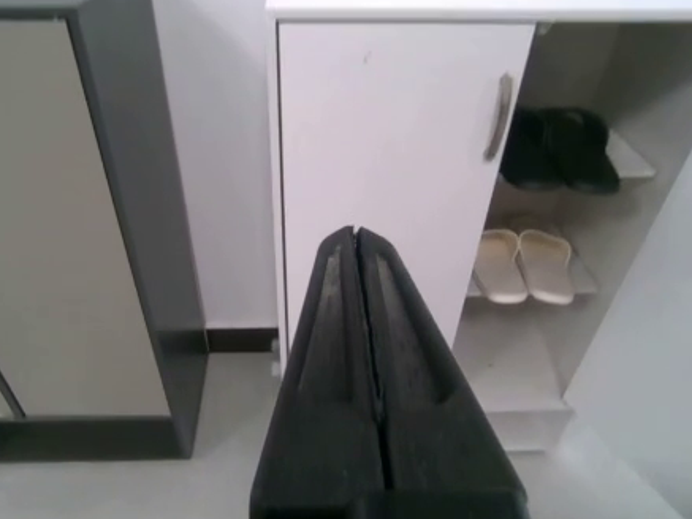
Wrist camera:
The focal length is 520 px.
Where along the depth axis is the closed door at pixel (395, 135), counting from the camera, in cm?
55.6 centimetres.
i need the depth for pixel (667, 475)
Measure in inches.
29.0 inches.
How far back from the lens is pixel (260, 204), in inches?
35.8 inches.
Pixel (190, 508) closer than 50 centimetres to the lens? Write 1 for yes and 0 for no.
0
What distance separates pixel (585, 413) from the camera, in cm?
85.5 centimetres.
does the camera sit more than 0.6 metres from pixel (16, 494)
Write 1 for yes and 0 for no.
1
